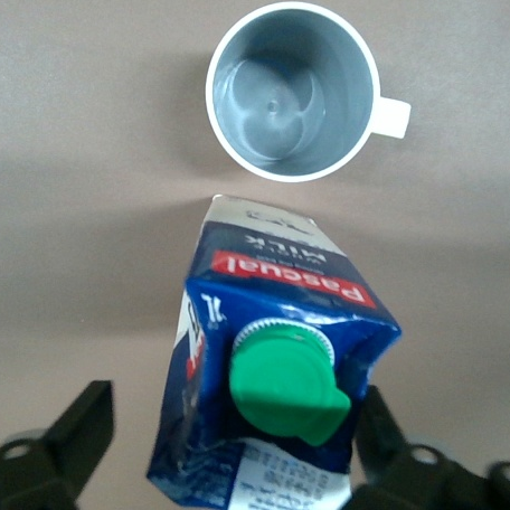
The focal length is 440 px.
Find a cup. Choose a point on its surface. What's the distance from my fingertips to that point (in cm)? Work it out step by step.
Where the fingertips would meet: pixel (234, 410), depth ~ 16.4 cm
Cup: pixel (291, 90), depth ~ 29.0 cm
Forward = object depth - fingertip depth = 29.0 - 16.4 = 12.6 cm
Right of the fingertips ~ 3.0 cm
Down from the fingertips ~ -16.7 cm
Straight-line distance = sqrt(forward**2 + right**2 + down**2) = sqrt(12.6**2 + 3.0**2 + (-16.7)**2) = 21.1 cm
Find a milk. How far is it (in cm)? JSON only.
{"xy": [274, 310], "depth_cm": 12.3}
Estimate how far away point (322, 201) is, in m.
0.315
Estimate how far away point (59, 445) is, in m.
0.115
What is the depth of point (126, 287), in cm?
32.1
